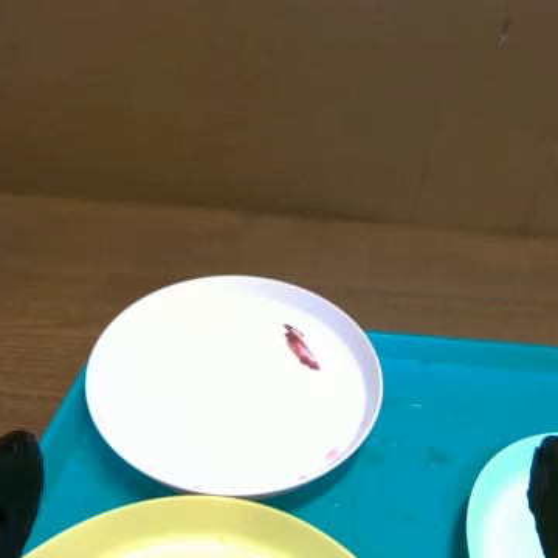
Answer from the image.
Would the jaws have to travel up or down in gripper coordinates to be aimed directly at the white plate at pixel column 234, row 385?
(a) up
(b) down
(b) down

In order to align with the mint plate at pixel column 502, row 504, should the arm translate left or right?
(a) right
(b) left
(a) right

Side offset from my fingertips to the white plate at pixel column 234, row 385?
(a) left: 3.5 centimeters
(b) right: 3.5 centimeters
(a) left: 3.5 centimeters

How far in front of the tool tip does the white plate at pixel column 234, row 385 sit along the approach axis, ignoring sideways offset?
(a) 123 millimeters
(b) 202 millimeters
(b) 202 millimeters

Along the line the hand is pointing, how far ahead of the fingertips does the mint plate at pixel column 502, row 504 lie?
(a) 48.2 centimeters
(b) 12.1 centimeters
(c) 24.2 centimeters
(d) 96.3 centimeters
(b) 12.1 centimeters

